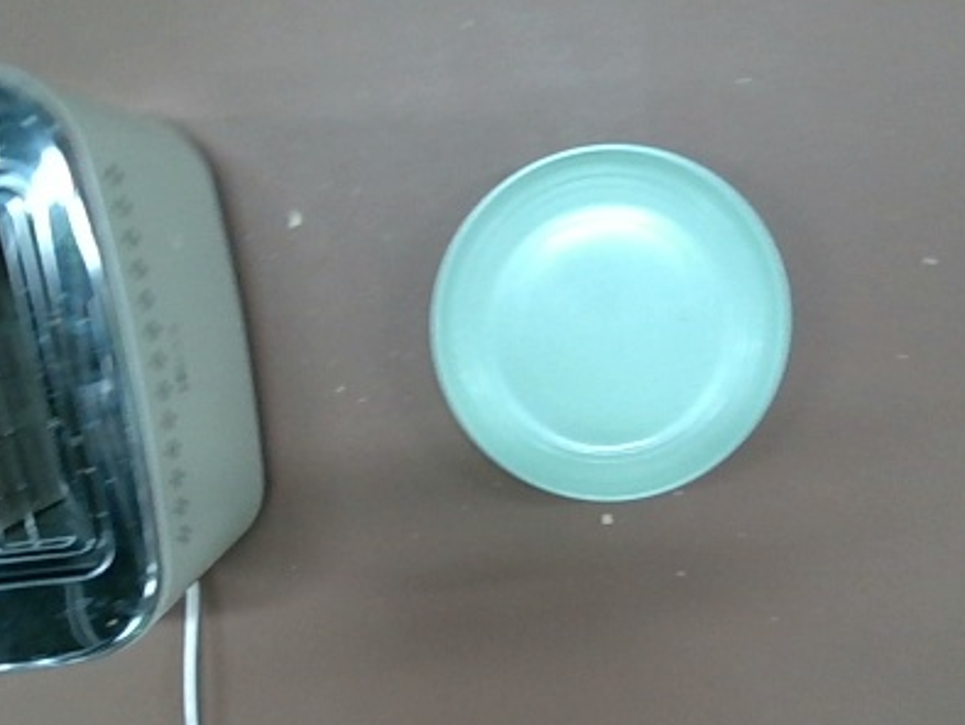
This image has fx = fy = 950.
What's the blue plate seen at (611, 292)'s width? Answer in centimeters. Just the number.
=> 20.1
what depth is the blue plate seen at (611, 292) at
Answer in centimeters. Just the number.
=> 54.5
In this picture, how far from the camera is the toaster seen at (40, 226)? Answer in centimeters. Just the number.
=> 36.7
